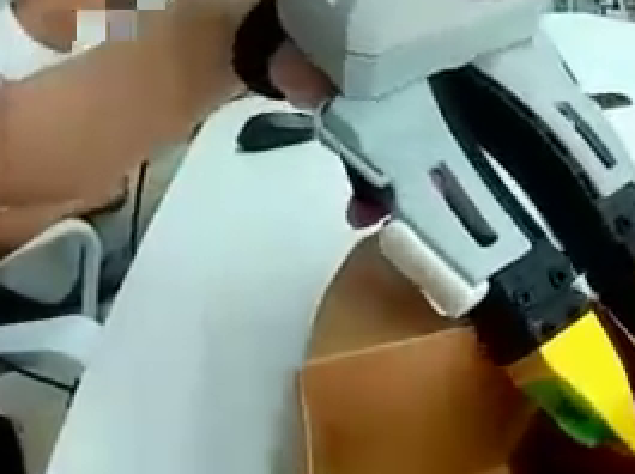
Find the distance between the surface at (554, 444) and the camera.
16.7 cm
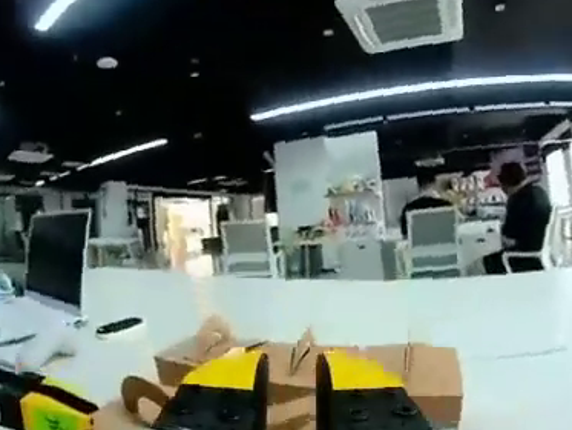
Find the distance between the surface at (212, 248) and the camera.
469.3 cm
